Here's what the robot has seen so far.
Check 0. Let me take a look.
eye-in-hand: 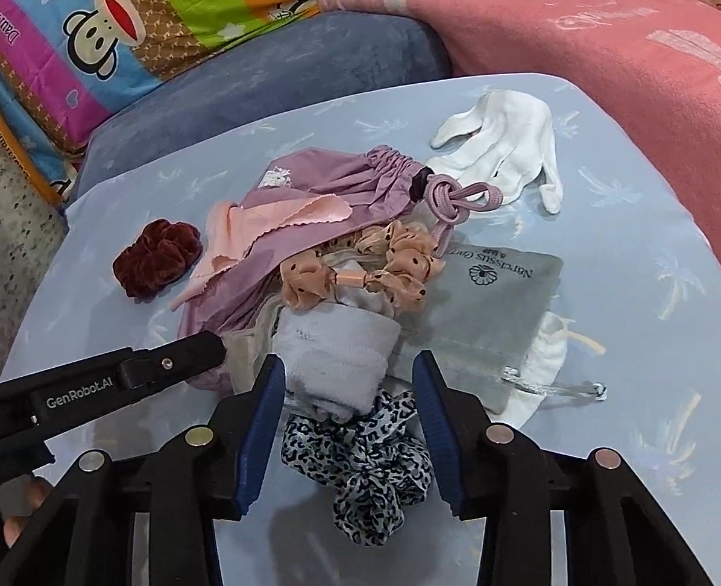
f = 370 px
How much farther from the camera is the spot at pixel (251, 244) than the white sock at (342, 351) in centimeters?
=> 3.6 cm.
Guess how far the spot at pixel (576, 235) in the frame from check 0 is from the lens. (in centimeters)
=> 19.7 cm.
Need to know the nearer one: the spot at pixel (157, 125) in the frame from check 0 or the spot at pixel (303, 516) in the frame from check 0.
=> The spot at pixel (303, 516) in the frame from check 0.
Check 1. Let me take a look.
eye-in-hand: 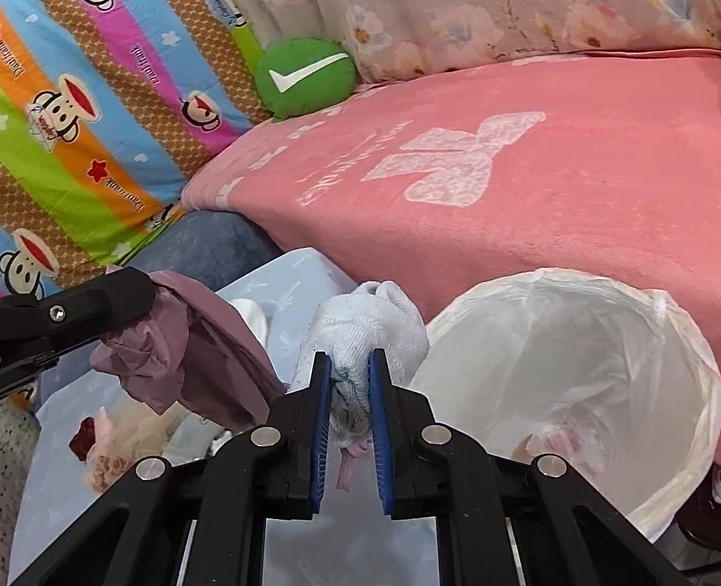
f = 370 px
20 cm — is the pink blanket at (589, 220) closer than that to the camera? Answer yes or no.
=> No.
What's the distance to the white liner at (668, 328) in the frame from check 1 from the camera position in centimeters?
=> 21.7 cm.
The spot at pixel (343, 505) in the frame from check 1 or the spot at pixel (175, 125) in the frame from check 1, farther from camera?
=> The spot at pixel (175, 125) in the frame from check 1.
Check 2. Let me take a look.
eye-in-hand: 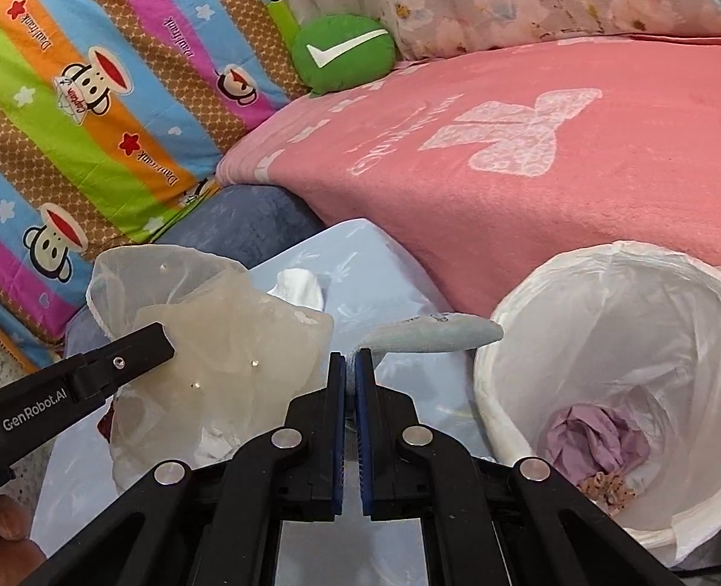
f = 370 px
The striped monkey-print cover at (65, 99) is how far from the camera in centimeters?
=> 65.4 cm.
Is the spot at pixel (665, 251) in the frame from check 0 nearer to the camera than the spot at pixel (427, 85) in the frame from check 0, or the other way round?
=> The spot at pixel (665, 251) in the frame from check 0.
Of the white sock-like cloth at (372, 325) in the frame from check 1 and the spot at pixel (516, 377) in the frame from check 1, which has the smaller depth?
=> The white sock-like cloth at (372, 325) in the frame from check 1.
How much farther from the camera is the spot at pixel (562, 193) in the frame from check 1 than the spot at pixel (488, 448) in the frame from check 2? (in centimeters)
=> 11.6 cm.
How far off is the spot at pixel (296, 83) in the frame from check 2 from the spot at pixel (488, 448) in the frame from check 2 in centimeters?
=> 127.3 cm.
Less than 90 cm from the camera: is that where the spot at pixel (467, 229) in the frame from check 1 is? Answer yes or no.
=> Yes.
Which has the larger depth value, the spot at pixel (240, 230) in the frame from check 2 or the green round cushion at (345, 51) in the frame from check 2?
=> The green round cushion at (345, 51) in the frame from check 2.
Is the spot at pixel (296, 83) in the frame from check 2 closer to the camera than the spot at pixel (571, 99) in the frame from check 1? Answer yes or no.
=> No.
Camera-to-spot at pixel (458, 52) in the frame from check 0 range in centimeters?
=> 51.4 cm.
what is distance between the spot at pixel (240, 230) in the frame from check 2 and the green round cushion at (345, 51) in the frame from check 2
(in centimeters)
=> 72.4 cm.
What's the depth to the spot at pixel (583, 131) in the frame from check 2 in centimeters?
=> 36.6 cm.
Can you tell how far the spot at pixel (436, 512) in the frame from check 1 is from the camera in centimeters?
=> 6.7 cm.
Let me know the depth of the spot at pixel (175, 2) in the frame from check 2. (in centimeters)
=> 75.1 cm.
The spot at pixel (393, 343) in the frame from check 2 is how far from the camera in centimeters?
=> 14.6 cm.
